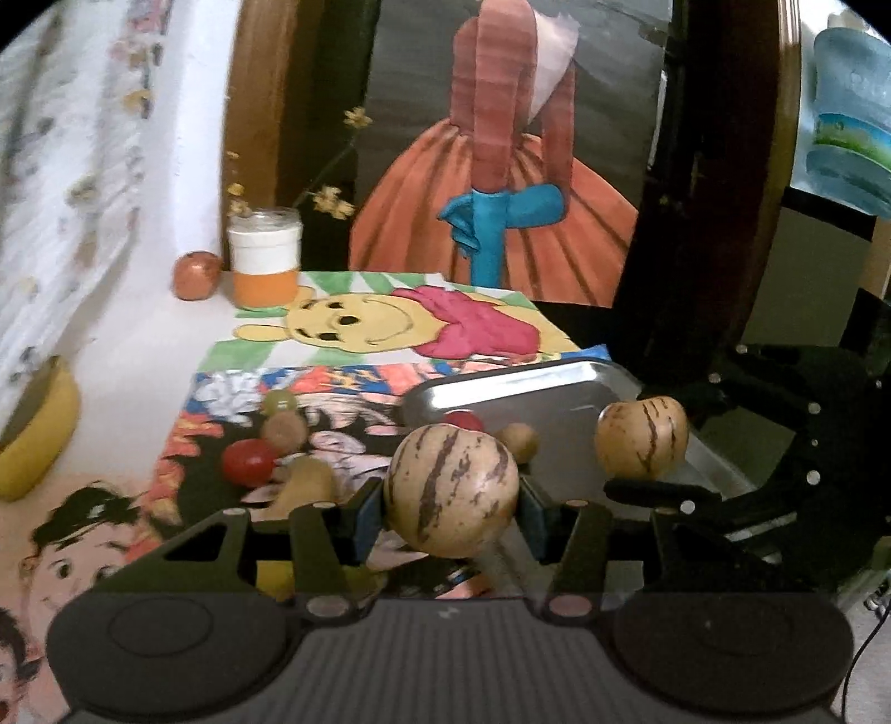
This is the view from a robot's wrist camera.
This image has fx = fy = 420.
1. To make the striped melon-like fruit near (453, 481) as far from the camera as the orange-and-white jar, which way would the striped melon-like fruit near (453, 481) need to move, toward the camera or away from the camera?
away from the camera
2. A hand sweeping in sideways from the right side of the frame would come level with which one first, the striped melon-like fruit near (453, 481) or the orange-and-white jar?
the striped melon-like fruit
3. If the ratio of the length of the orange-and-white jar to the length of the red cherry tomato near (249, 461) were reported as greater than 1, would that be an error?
no
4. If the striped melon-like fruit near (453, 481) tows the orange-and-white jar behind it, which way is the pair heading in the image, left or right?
right
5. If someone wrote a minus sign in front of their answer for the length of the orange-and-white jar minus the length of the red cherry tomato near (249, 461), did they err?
yes
